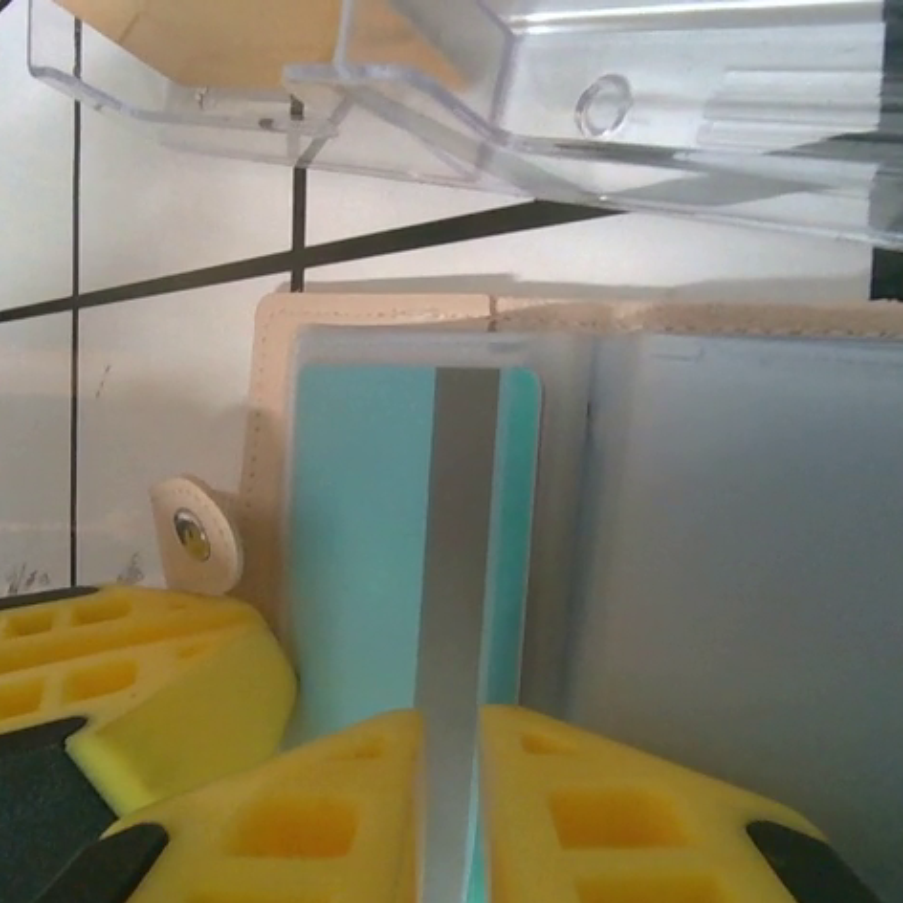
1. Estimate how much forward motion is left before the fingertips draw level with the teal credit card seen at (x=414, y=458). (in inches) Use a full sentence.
The along-axis distance from the fingertips to the teal credit card seen at (x=414, y=458) works out to 1.2 in.
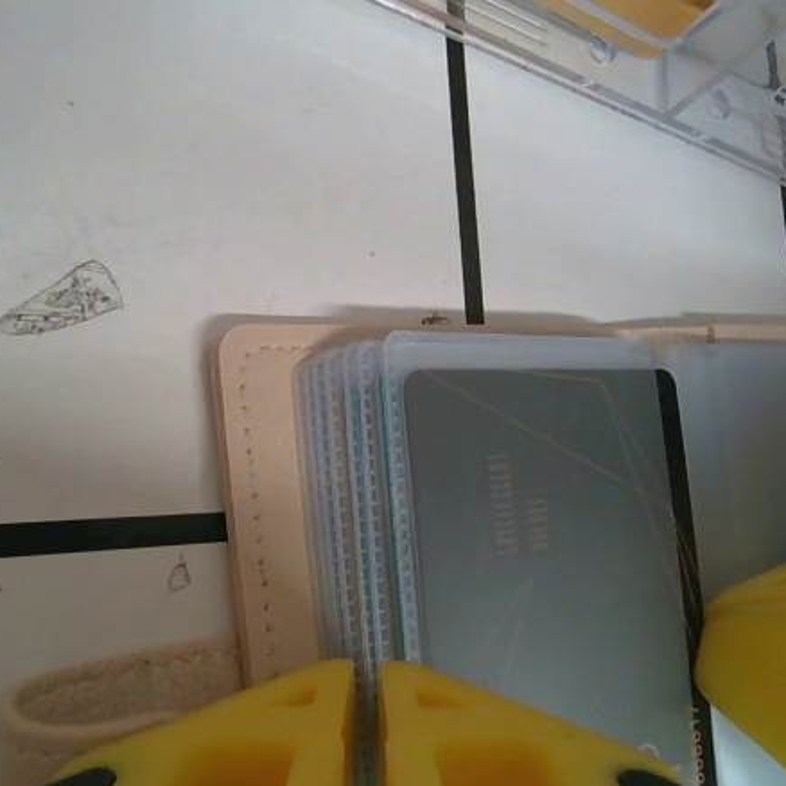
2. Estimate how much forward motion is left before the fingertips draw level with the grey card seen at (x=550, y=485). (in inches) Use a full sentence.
The along-axis distance from the fingertips to the grey card seen at (x=550, y=485) works out to 1.1 in.
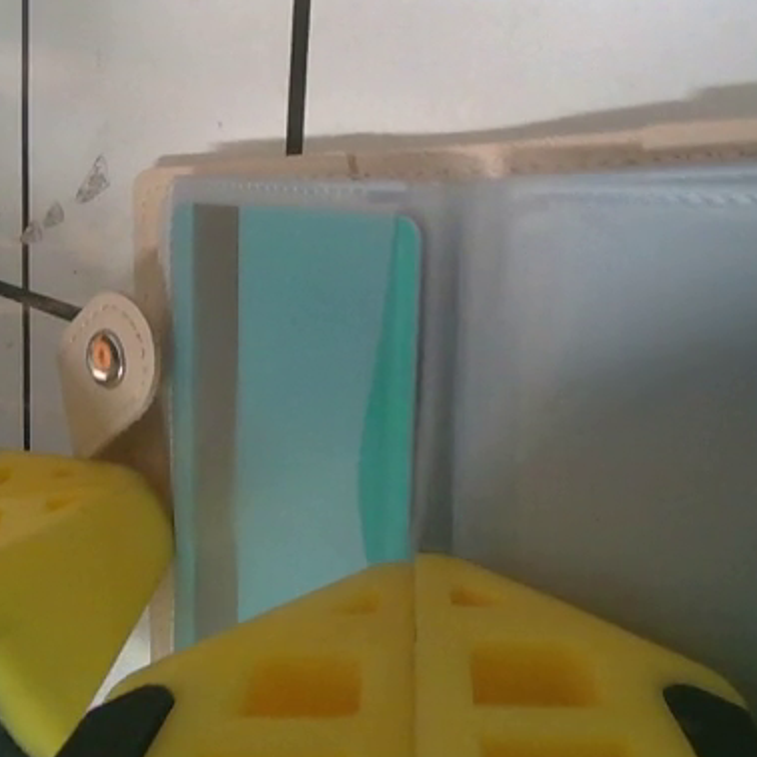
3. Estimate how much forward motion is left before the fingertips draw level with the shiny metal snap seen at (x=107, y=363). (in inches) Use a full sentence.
The along-axis distance from the fingertips to the shiny metal snap seen at (x=107, y=363) works out to 1.9 in.
